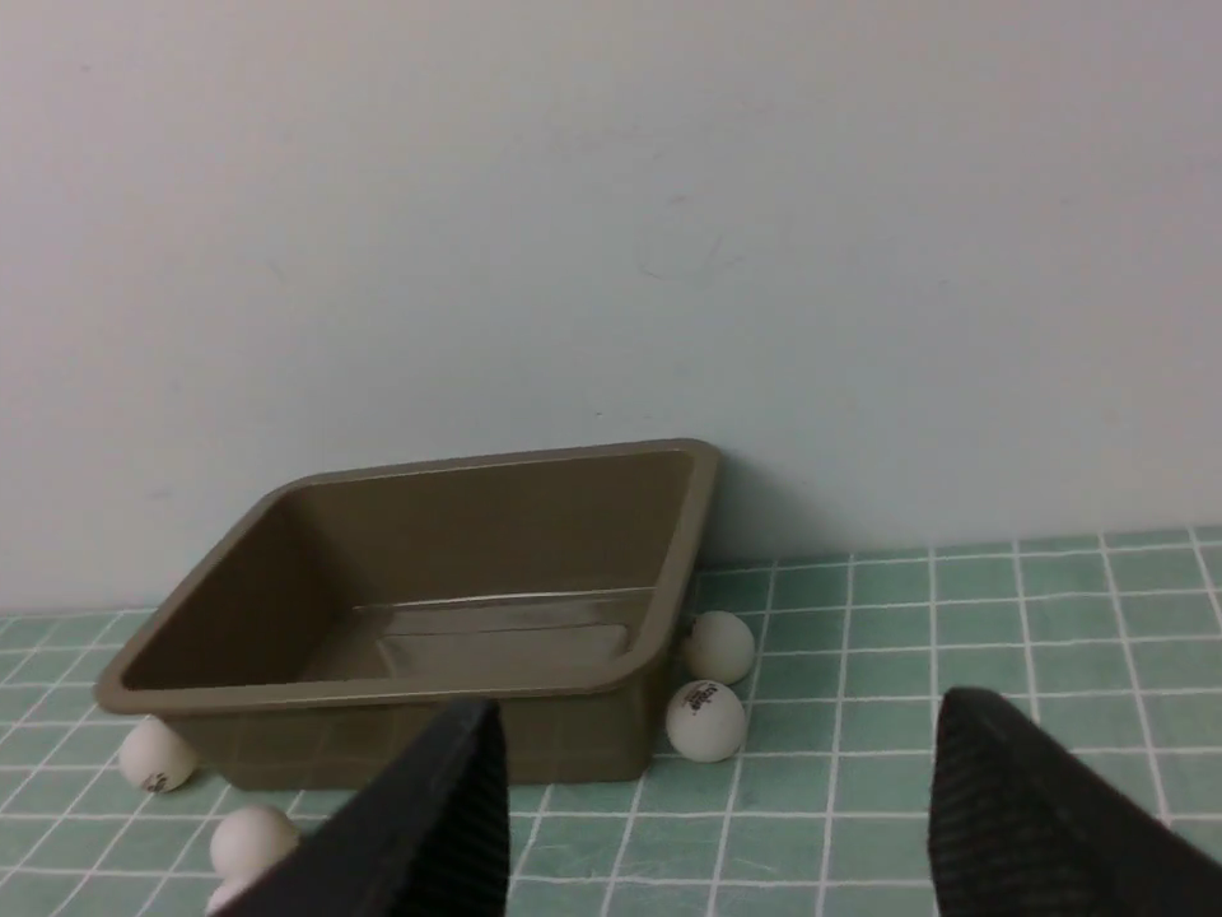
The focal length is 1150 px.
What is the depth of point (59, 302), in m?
0.731
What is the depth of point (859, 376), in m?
0.658
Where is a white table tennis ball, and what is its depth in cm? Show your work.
Pixel: (707, 721)
Edges: (705, 680), (705, 762)
Span in pixels = 762 - 680 = 82 px
Real span: about 3.9 cm
Distance = focal length * real span / span in pixels = 1150 * 3.9 / 82 = 54.7 cm
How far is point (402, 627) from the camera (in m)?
0.752
